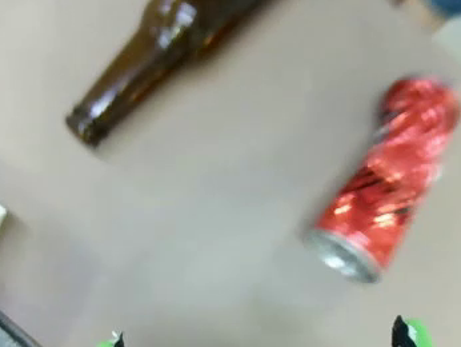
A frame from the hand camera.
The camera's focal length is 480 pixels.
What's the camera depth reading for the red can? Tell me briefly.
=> The red can appears at a camera distance of 0.269 m.
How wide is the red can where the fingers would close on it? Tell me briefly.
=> In reality, the red can is 0.042 m wide.
